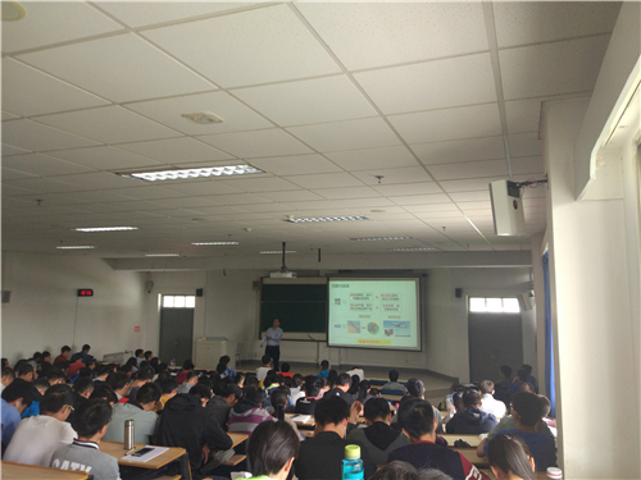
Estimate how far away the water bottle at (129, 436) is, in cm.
350.0
